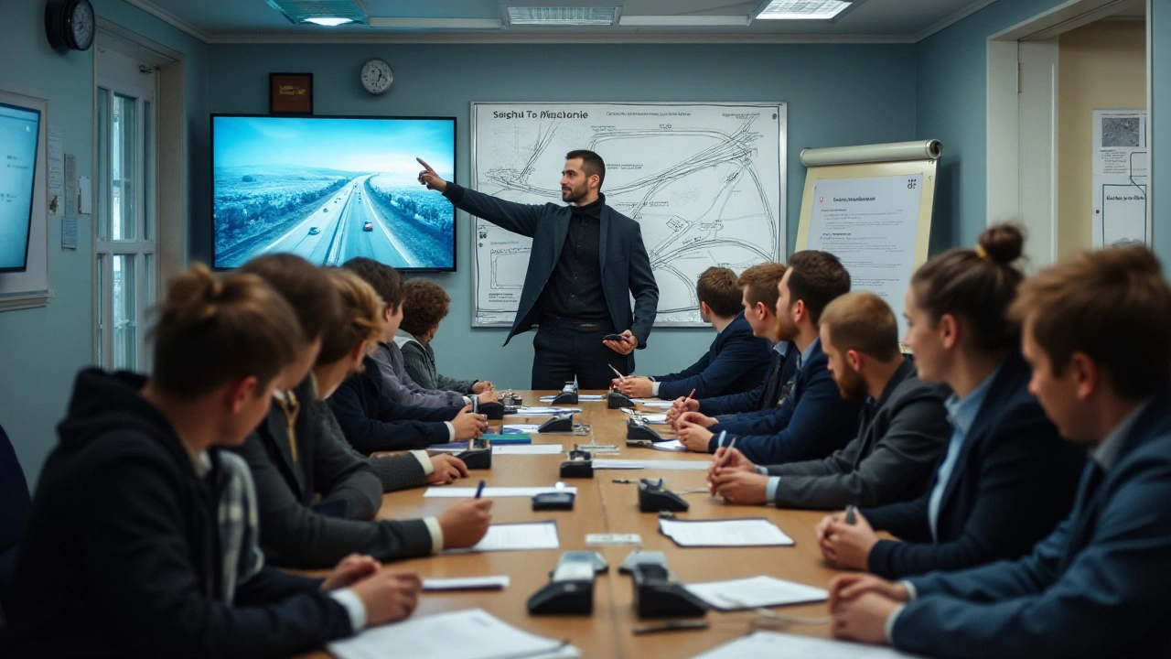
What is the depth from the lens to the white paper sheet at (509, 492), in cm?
245.5
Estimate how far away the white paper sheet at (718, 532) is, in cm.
203.7
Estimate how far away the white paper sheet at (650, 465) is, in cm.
283.4
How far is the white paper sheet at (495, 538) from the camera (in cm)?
199.5
